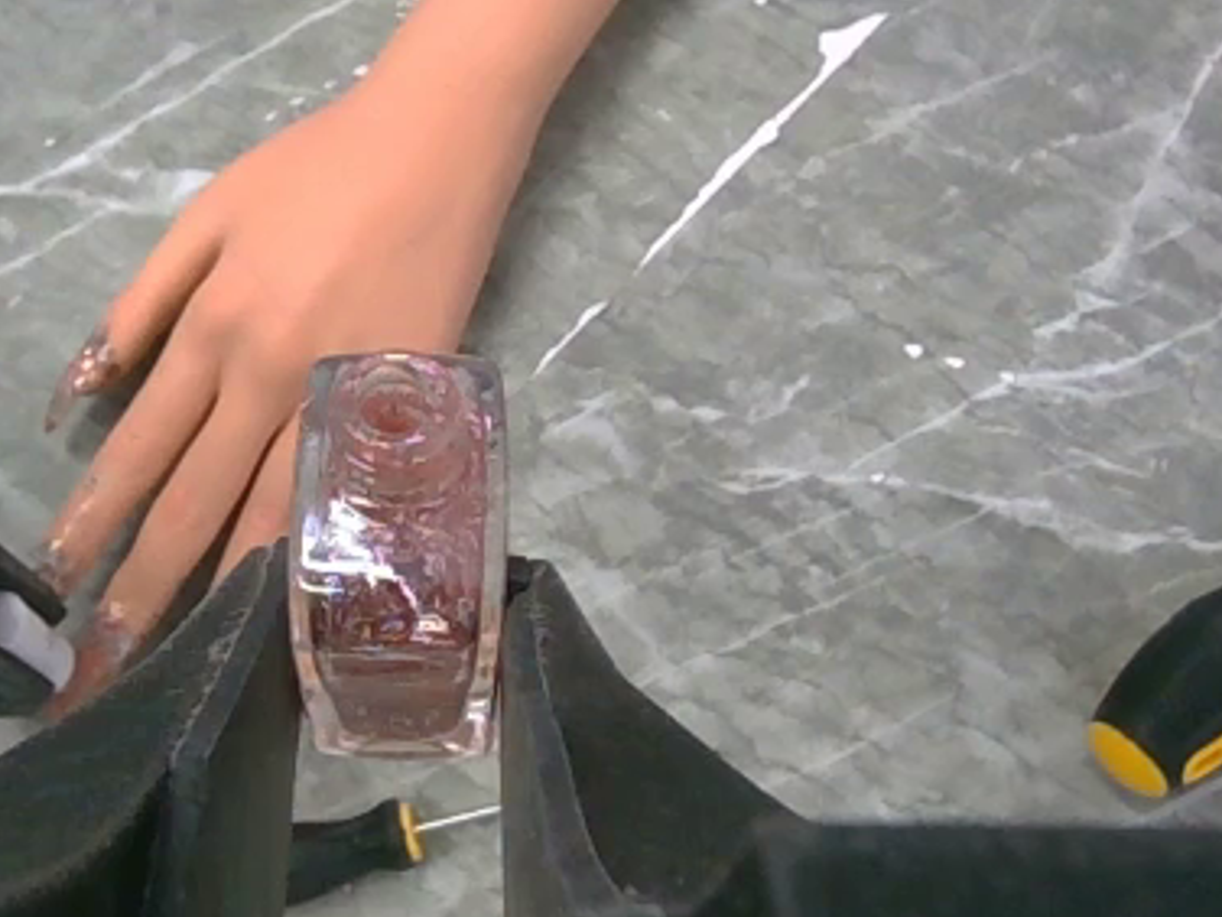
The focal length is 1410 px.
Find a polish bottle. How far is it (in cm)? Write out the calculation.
Position in the image: (398, 528)
Edges: (399, 352), (399, 756)
Apparent size = 756 - 352 = 404 px
True size ≈ 4.0 cm
Distance from the camera = focal length * true size / apparent size = 1410 * 4.0 / 404 = 14.0 cm
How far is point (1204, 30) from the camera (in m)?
0.38
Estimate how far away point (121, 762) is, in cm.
8.9
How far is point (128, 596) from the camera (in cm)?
35.7
